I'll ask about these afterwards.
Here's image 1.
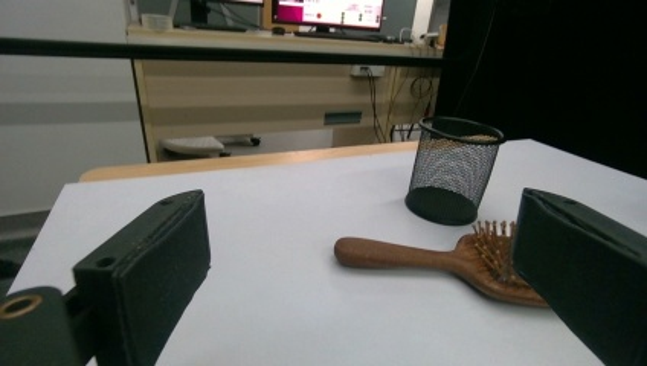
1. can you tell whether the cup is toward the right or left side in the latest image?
Right
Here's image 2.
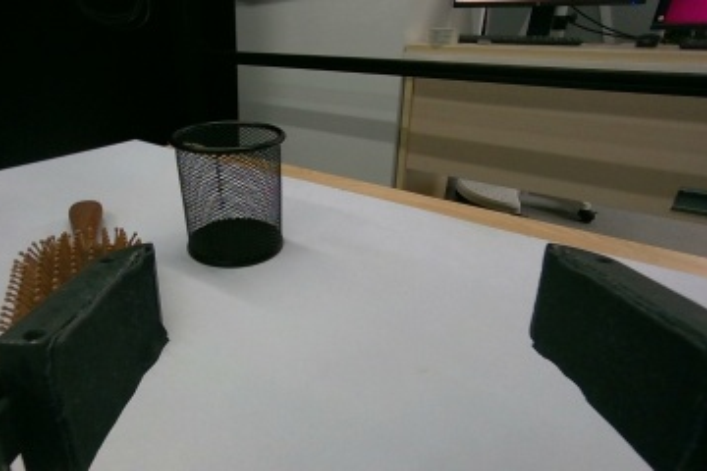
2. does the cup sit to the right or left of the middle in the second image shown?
Left
